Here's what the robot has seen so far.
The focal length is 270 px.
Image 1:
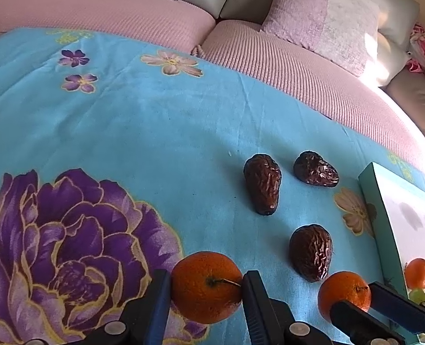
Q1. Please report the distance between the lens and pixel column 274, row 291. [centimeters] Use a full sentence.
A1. The distance between the lens and pixel column 274, row 291 is 17.7 centimeters.

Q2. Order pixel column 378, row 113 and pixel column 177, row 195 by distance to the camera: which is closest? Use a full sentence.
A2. Measured from the camera, the closer of pixel column 378, row 113 and pixel column 177, row 195 is pixel column 177, row 195.

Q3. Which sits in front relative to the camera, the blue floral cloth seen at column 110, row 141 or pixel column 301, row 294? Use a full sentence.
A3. Comparing the blue floral cloth seen at column 110, row 141 with pixel column 301, row 294, the nearer to the camera is pixel column 301, row 294.

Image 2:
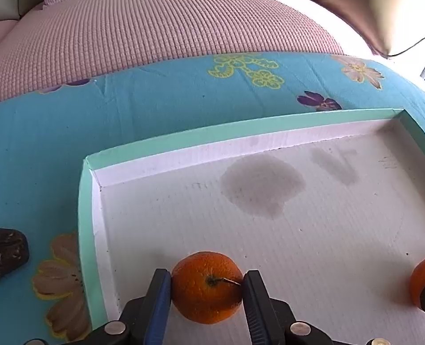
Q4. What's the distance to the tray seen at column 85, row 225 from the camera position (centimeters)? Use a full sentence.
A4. The camera is separated from the tray seen at column 85, row 225 by 13.0 centimeters.

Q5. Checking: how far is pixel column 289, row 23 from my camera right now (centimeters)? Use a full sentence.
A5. Looking through the camera, pixel column 289, row 23 is about 38.4 centimeters away.

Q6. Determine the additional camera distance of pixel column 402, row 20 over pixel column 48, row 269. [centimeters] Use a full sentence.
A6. The extra depth of pixel column 402, row 20 over pixel column 48, row 269 is 23.7 centimeters.

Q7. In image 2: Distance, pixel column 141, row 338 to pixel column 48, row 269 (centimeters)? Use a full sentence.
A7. A string stretched from pixel column 141, row 338 to pixel column 48, row 269 would measure 11.1 centimeters.

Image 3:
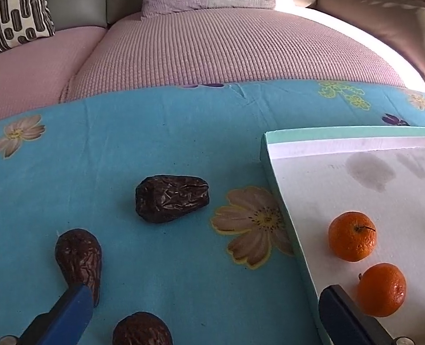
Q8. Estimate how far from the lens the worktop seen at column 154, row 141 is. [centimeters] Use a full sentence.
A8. In this image, the depth of the worktop seen at column 154, row 141 is roughly 26.4 centimeters.

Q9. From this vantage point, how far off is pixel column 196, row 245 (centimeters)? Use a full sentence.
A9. From the viewpoint of this photo, pixel column 196, row 245 is 19.1 centimeters away.

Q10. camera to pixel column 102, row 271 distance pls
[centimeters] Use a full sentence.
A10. Along the camera's viewing axis, pixel column 102, row 271 is 17.3 centimeters out.

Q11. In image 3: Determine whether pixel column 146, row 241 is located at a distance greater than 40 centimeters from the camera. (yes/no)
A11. No.

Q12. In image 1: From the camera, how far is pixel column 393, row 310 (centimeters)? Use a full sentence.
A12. Relative to the camera, pixel column 393, row 310 sits at a depth of 13.8 centimeters.

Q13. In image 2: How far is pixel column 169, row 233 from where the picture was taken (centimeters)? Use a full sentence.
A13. Pixel column 169, row 233 has a depth from the camera of 15.8 centimeters.

